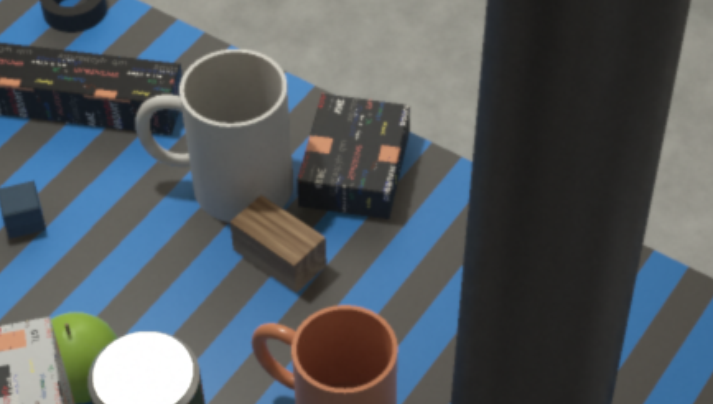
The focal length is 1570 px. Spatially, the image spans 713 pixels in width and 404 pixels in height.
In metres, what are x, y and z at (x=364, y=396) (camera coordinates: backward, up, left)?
(-0.962, -0.120, -0.005)

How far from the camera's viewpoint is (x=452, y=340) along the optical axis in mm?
1085

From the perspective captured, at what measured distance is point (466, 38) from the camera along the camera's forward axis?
91.17 inches

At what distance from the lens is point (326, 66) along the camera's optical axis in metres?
2.282

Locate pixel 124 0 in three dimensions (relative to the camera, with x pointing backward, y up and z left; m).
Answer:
(-1.309, 0.166, 0.192)

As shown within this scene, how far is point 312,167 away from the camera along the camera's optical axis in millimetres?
1148

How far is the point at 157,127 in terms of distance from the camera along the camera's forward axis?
1.206m

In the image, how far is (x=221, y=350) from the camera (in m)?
1.082

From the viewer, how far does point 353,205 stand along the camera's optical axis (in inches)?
45.25

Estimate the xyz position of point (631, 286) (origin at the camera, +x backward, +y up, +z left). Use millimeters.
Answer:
(-632, -34, -111)

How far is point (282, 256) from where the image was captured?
3.586 ft

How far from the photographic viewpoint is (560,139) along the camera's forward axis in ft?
1.829
